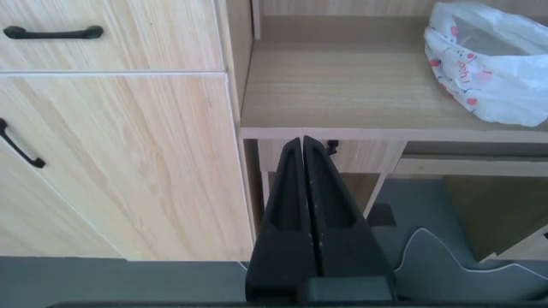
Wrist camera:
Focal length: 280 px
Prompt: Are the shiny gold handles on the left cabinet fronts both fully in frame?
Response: The handles on the left fronts are black, not gold.

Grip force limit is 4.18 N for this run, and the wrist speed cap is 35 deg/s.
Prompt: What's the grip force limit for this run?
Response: 4.18 N

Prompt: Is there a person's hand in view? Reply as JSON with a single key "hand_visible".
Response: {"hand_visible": false}

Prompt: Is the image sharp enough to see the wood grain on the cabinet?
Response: Yes, the wood grain is visible on the pale cabinet fronts.

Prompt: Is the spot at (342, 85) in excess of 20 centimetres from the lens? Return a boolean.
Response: true

